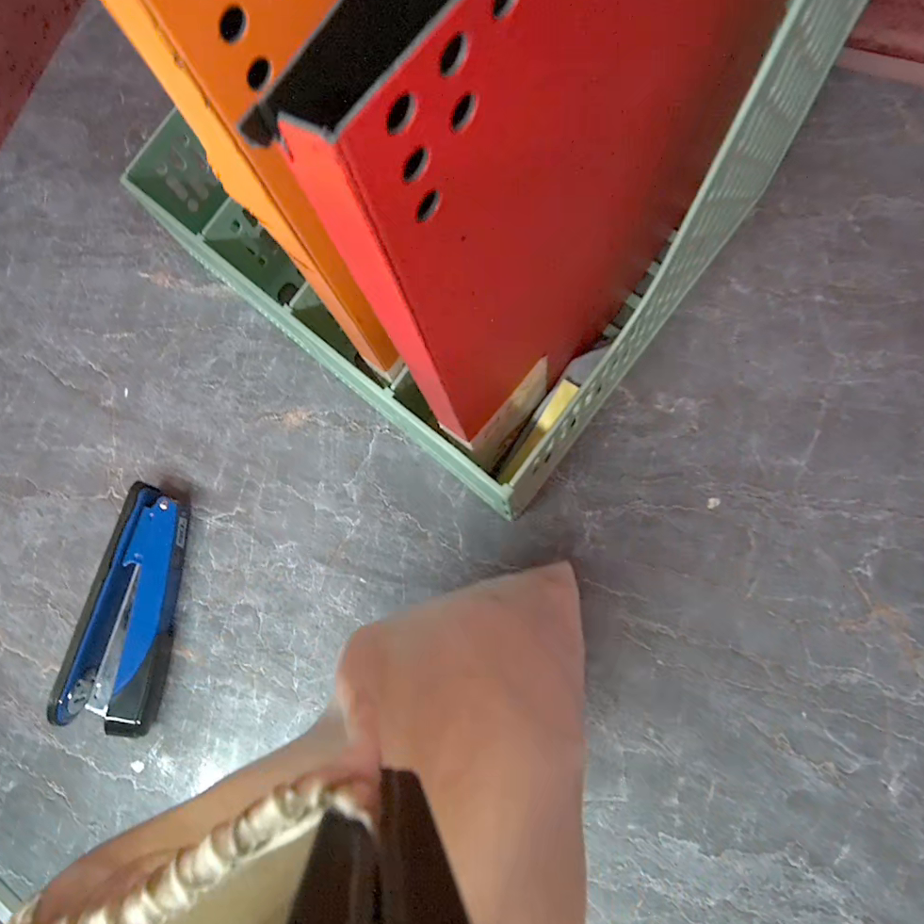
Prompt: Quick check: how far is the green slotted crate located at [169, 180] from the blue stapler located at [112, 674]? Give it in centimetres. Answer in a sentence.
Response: The direct distance between the green slotted crate located at [169, 180] and the blue stapler located at [112, 674] works out to 31.4 centimetres.

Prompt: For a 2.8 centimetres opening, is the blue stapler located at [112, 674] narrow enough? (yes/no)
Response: no

